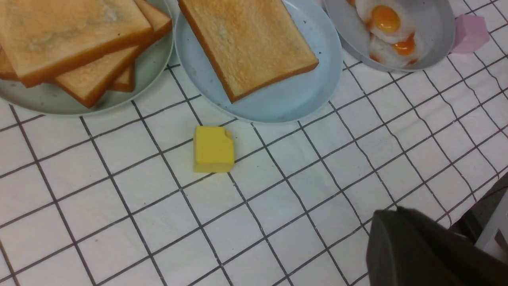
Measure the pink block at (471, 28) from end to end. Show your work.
True size ≈ 4.8 cm
Opposite edges: (469, 53), (473, 15)
Size in the image = √((473 − 469)² + (53 − 15)²) = 38 px
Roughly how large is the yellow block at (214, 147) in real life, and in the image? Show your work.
True size ≈ 4.4 cm
Opposite edges: (214, 126), (214, 172)
Size in the image = 172 − 126 = 46 px
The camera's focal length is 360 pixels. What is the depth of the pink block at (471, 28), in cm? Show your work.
Distance = focal length × true size ÷ size in the image = 360 × 4.8 ÷ 38 = 45.5 cm
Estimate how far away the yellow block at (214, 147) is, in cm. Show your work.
Distance = focal length × true size ÷ size in the image = 360 × 4.4 ÷ 46 = 34.4 cm
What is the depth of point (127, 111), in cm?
34.7
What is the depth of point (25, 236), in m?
0.293
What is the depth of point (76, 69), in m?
0.312
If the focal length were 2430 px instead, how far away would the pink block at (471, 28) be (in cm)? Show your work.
Distance = focal length × true size ÷ size in the image = 2430 × 4.8 ÷ 38 = 306.9 cm
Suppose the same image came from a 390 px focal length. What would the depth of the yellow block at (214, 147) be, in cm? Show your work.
Distance = focal length × true size ÷ size in the image = 390 × 4.4 ÷ 46 = 37.3 cm
